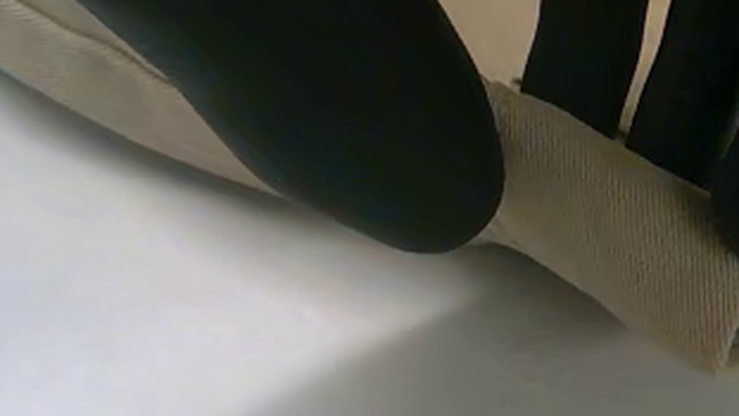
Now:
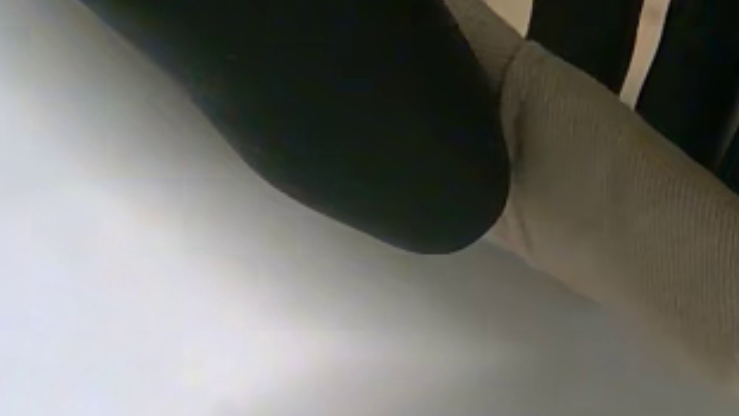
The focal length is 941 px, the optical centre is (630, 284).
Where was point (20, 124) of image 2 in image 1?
out of view
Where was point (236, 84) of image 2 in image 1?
on the gripper
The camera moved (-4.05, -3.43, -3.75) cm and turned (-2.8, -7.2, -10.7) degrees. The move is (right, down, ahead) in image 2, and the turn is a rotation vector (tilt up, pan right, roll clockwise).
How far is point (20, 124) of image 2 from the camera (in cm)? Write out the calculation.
In image 1: out of view, so can't triangulate
Estimated depth ~ 17.7 cm
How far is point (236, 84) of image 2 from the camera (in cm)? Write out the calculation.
In image 1: it moves with the camera, so can't triangulate
Estimated depth ~ 7.2 cm
